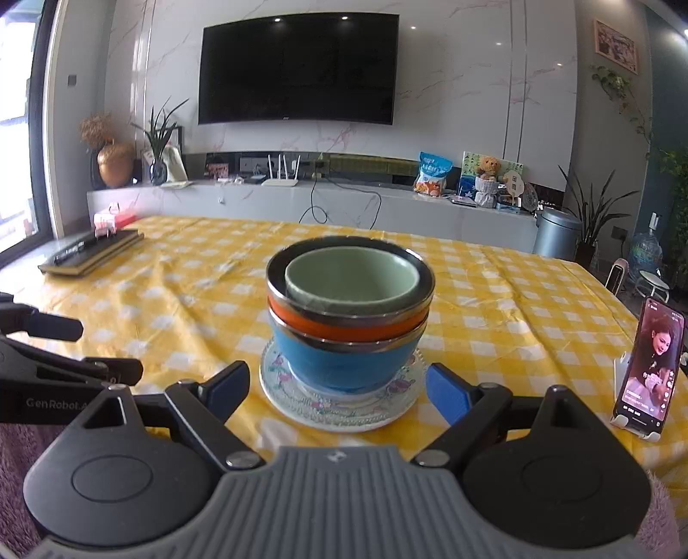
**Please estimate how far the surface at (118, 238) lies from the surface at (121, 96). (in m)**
2.18 meters

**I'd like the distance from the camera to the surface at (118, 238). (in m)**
0.54 meters

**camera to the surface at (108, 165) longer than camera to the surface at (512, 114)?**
Yes

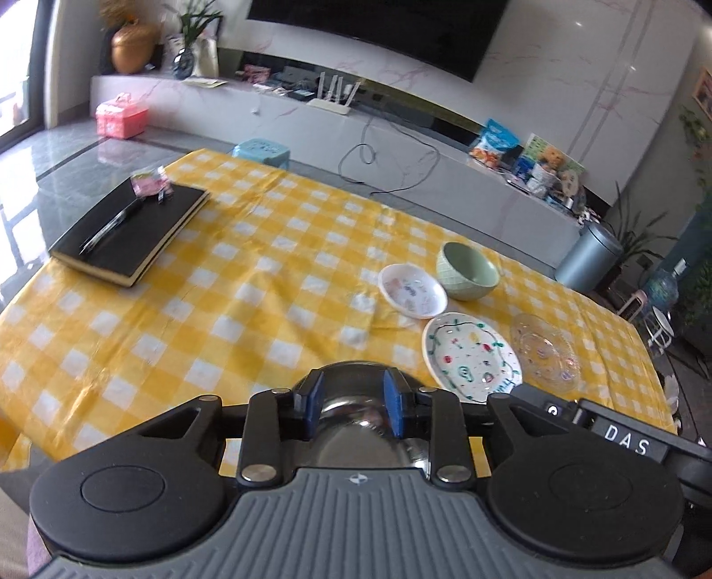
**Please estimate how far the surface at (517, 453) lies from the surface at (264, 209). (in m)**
0.48 meters

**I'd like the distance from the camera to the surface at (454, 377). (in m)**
0.35 meters

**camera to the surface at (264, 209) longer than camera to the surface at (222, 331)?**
Yes

